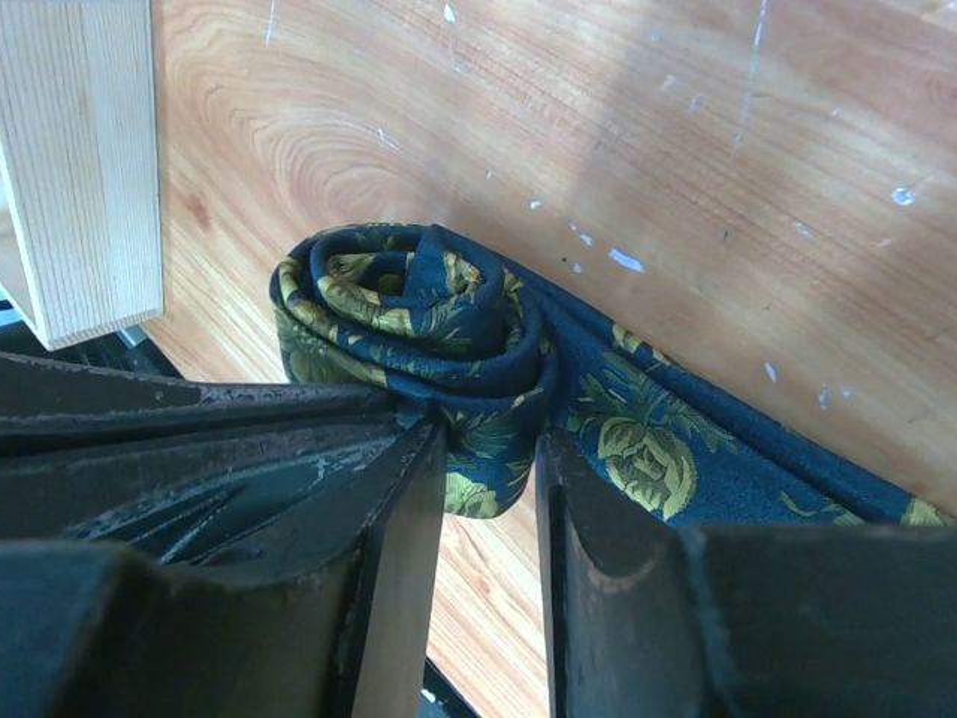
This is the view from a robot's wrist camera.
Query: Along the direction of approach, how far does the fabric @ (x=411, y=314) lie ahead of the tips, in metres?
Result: 0.010m
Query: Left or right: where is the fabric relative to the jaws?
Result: Left
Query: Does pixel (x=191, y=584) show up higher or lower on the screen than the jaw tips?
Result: Lower
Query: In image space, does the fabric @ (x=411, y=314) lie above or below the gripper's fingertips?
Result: Above
